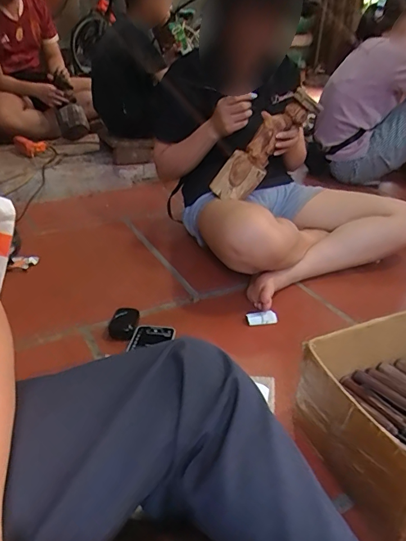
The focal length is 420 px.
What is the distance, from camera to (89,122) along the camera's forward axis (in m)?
1.872

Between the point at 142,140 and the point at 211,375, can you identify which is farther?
the point at 142,140

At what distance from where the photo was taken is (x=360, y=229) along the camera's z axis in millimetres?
1073

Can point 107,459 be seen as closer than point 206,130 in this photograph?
Yes

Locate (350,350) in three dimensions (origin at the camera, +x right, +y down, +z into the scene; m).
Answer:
(0.222, 0.120, 0.632)

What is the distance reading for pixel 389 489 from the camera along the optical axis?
455mm

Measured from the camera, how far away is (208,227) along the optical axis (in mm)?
1015

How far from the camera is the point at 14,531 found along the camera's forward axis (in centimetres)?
31.6

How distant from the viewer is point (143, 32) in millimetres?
1475

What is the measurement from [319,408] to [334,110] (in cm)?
125.9

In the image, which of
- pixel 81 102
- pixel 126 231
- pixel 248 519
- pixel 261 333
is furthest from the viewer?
pixel 81 102

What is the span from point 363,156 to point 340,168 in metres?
0.093

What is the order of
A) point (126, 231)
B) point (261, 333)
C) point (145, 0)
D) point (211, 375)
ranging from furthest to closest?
point (145, 0)
point (126, 231)
point (261, 333)
point (211, 375)

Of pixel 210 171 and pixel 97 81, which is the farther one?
pixel 97 81

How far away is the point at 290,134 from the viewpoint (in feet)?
3.091

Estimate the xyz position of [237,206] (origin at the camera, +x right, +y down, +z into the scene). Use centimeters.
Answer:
(7.8, -14.4, 94.8)

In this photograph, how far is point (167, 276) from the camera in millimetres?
1035

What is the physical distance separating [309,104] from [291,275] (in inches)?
15.17

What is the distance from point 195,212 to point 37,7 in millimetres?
1382

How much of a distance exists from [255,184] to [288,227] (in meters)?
0.184

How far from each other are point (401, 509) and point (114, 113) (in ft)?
5.041

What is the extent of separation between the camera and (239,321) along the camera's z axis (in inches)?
34.63

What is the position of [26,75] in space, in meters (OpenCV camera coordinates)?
(-0.759, -0.841, 1.812)
